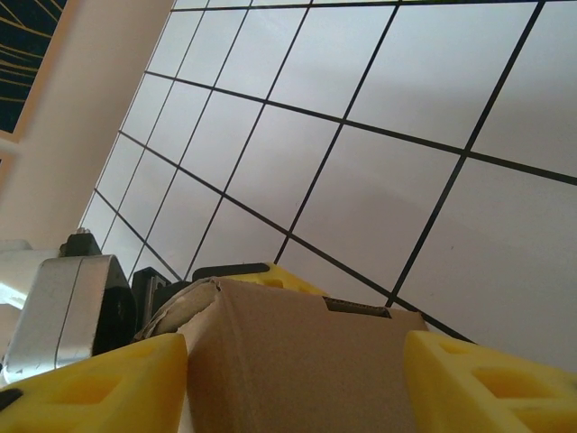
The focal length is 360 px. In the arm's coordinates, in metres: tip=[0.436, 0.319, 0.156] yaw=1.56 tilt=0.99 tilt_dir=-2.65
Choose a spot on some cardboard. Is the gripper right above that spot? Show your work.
Cardboard: at (251, 342)
Where the gripper would land: (447, 350)
Gap right in the picture ≈ -0.010 m
Gap up in the picture ≈ 0.002 m
Picture right, in the arm's axes = (cos(yaw), sin(yaw)) = (cos(1.56), sin(1.56)) = (0.011, 1.000)
Picture up, in the arm's axes = (-sin(yaw), cos(yaw)) = (-1.000, 0.011)
Move = gap right × picture right + gap up × picture up = -0.010 × (0.011, 1.000) + 0.002 × (-1.000, 0.011) = (-0.002, -0.010) m
Target = tip + move = (0.436, 0.319) + (-0.002, -0.010) = (0.434, 0.309) m
Distance to move = √((-0.002)² + (-0.010)²) = 0.010 m
Lined up (within 0.02 m)? 0.010 < 0.02, so yes
